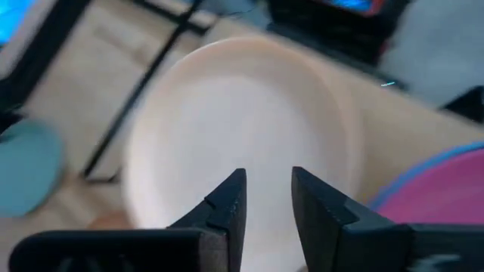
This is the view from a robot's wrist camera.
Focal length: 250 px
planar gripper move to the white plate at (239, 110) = Left by 1.7 cm, then up by 0.1 cm.
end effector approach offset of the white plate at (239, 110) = 11.6 cm.
